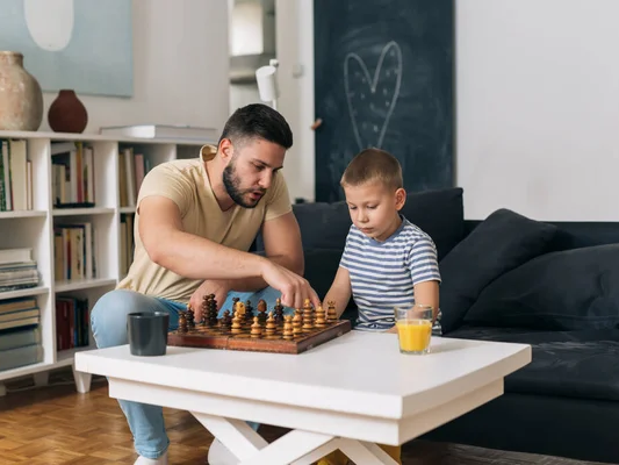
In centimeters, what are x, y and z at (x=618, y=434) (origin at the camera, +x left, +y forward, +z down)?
(-75, 219, 49)

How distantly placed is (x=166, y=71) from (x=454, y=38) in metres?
1.58

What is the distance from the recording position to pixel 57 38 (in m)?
3.84

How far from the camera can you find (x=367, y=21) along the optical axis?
511cm

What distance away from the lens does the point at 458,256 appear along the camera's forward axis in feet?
9.81

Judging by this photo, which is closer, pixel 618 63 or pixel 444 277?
pixel 444 277

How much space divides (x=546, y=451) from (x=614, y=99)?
258 cm

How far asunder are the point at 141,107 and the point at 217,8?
80cm

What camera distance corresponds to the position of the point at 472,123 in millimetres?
4860

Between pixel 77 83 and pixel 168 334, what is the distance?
239 cm

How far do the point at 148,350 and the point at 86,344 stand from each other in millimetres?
2170

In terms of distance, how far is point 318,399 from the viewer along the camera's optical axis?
56.2 inches

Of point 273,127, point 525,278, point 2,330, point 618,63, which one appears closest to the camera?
point 273,127

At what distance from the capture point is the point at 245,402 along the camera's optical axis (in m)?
1.58

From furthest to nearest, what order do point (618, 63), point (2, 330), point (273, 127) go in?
point (618, 63) → point (2, 330) → point (273, 127)

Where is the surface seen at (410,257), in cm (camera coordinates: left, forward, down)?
(-26, 235, 7)

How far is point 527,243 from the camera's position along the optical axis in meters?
2.95

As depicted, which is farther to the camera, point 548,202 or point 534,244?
point 548,202

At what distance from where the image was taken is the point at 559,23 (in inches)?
180

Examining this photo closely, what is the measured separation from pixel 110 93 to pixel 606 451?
109 inches

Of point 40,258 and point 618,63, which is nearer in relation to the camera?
point 40,258

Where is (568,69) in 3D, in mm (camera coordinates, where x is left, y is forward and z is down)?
(-1304, 4545, -822)

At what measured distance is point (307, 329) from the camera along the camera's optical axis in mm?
1841
